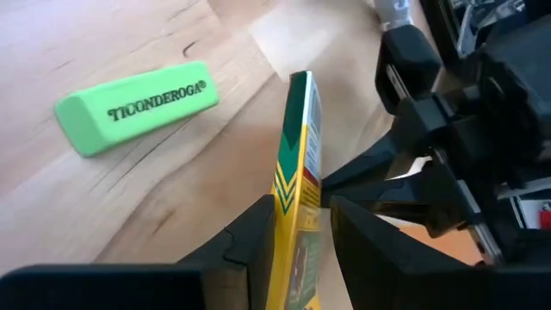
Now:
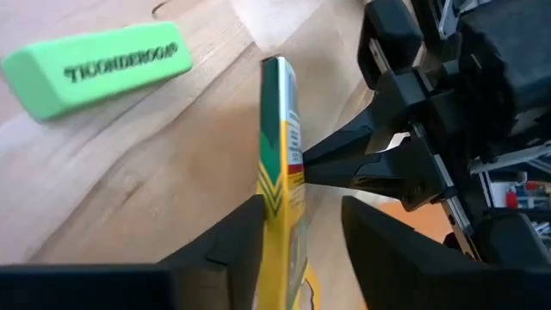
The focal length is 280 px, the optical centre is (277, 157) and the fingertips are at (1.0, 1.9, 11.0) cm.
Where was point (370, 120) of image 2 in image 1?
[390, 144]
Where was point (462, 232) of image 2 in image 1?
[493, 260]
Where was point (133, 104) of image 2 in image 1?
[165, 137]
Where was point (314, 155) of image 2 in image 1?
[334, 180]
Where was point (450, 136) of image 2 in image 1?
[474, 162]
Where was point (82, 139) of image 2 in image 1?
[120, 172]
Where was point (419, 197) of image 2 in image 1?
[445, 223]
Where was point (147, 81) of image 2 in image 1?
[179, 116]
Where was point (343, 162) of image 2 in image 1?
[364, 187]
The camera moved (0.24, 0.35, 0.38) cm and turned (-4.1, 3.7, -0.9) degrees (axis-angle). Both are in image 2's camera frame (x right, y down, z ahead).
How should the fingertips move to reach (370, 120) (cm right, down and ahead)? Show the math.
Match in image 1: (390, 144)
Lens distortion: small
Without the rotation = (390, 144) rotated by (4.1, -3.7, 0.9) degrees = (370, 126)
Disparity in y = 126 - 120 = 6 px, too small to triangulate
Depth ≈ 16.3 cm
Right of the camera = (x - centre x) * depth / focal length = (370 - 277) * 16.3 / 280 = 5.4 cm
Down from the camera = (y - centre y) * depth / focal length = (120 - 157) * 16.3 / 280 = -2.2 cm
Offset = (right, down, depth) - fingertips = (5.4, -2.2, 16.3) - (1.0, 1.9, 11.0) = (4.4, -4.1, 5.3) cm
Between the fingers? no
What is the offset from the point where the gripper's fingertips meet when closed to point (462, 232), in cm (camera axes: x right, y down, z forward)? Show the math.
Match in image 1: (493, 260)
Lens distortion: small
Without the rotation = (493, 260) rotated by (4.1, -3.7, 0.9) degrees = (460, 237)
Disparity in y = 237 - 232 = 5 px, too small to triangulate
Depth ≈ 13.8 cm
Right of the camera = (x - centre x) * depth / focal length = (462 - 277) * 13.8 / 280 = 9.1 cm
Down from the camera = (y - centre y) * depth / focal length = (232 - 157) * 13.8 / 280 = 3.7 cm
Offset = (right, down, depth) - fingertips = (9.1, 3.7, 13.8) - (1.0, 1.9, 11.0) = (8.1, 1.8, 2.8) cm
Between the fingers? no
